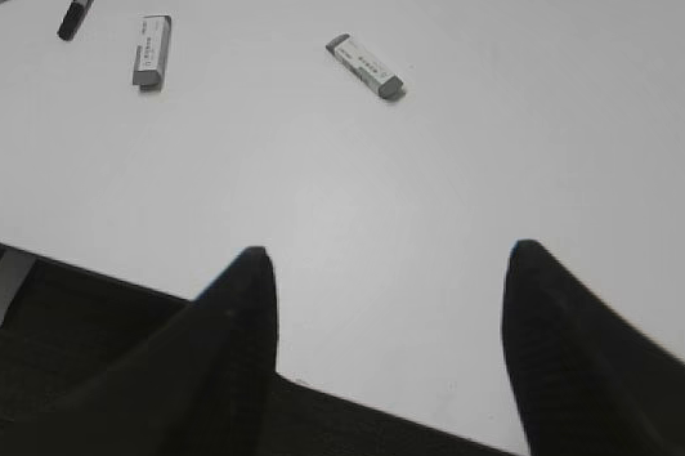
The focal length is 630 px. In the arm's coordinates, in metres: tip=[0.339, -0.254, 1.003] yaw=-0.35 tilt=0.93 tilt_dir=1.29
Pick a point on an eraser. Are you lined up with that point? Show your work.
Eraser: at (156, 30)
Spot straight below the gripper: (422, 427)
Error right in the picture ≈ -0.170 m
Error up in the picture ≈ 0.251 m
Picture right, in the arm's axes = (cos(yaw), sin(yaw)) = (cos(-0.35), sin(-0.35)) = (0.939, -0.343)
Picture up, in the arm's axes = (-sin(yaw), cos(yaw)) = (0.343, 0.939)
Move = error right × picture right + error up × picture up = -0.170 × (0.939, -0.343) + 0.251 × (0.343, 0.939) = (-0.074, 0.294) m
Goal = tip + move = (0.339, -0.254) + (-0.074, 0.294) = (0.265, 0.040) m
Distance to move = √((-0.074)² + 0.294²) = 0.303 m
Lined up (within 0.02 m)? 0.303 ≥ 0.02, so no
